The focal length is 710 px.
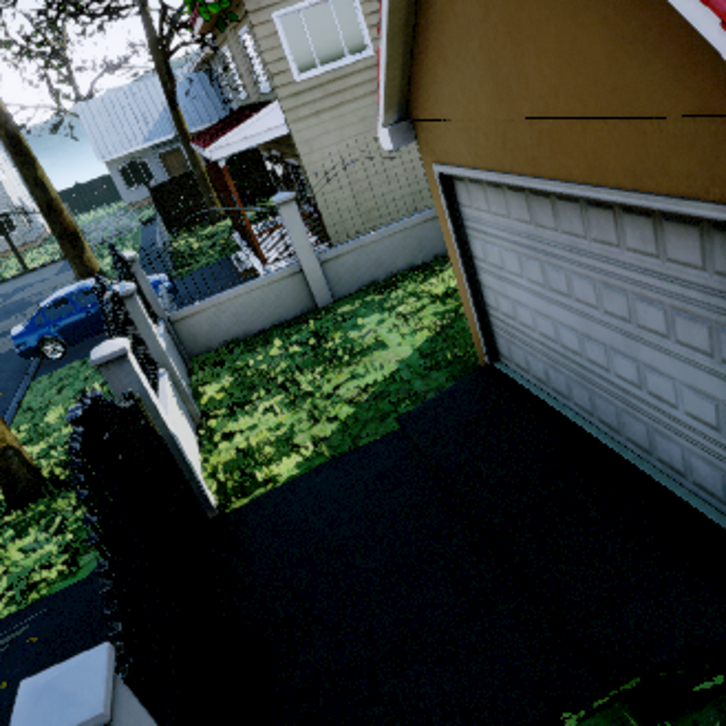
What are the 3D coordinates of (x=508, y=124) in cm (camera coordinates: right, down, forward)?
(128, -197, 635)

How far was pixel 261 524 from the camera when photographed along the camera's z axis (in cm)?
862

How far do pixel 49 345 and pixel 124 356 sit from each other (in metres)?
13.3

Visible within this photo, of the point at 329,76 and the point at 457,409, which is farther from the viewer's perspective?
the point at 329,76

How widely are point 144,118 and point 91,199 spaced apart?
14715 mm

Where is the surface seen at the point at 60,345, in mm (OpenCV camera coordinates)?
(-8109, -276, 20514)

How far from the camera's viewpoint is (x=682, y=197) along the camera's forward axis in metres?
4.36

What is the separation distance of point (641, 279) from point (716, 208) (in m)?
1.31

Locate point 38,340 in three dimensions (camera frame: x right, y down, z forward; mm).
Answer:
(-8593, -384, 20327)

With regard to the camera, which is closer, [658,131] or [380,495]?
[658,131]

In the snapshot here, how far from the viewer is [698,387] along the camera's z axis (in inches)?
199

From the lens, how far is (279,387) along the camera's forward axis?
12.5 m

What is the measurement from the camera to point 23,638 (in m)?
8.26

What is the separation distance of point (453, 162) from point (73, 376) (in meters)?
13.4

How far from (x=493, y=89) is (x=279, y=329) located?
31.9ft

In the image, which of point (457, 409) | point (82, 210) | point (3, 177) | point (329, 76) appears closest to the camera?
point (457, 409)

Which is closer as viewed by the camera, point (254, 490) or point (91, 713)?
point (91, 713)

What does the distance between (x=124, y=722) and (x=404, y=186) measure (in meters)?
17.3

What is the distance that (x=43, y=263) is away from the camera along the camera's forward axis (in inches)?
1611

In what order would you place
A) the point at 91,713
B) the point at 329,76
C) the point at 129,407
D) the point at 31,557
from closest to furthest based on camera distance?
the point at 91,713 → the point at 129,407 → the point at 31,557 → the point at 329,76

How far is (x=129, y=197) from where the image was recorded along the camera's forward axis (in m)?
50.3

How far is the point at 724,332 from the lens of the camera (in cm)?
455

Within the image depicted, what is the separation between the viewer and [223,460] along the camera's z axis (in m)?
10.5
